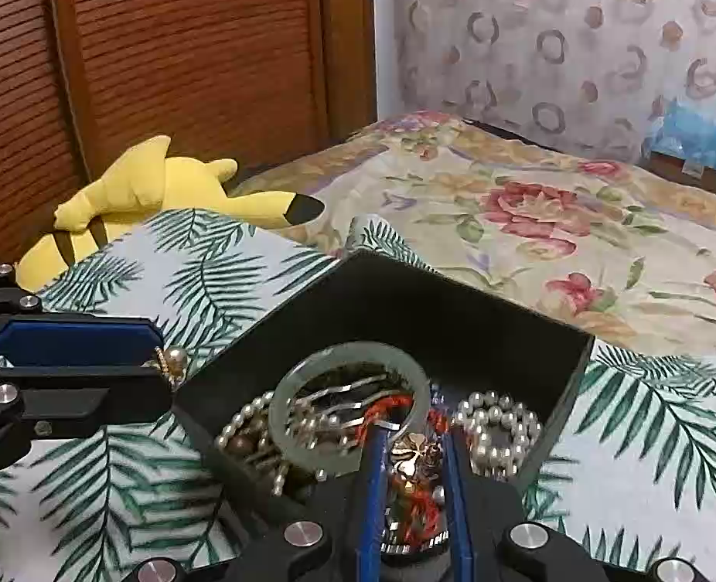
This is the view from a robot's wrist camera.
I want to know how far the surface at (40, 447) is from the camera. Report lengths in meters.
It's 0.231 meters away.
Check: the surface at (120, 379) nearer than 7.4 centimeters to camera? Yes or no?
No
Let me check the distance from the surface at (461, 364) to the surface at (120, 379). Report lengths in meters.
~0.163 meters
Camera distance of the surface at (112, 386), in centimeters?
It's roughly 11.7 centimeters from the lens.
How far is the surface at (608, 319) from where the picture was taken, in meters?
0.677 meters or so.
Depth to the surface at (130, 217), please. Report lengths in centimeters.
Roughly 67.7 centimeters.
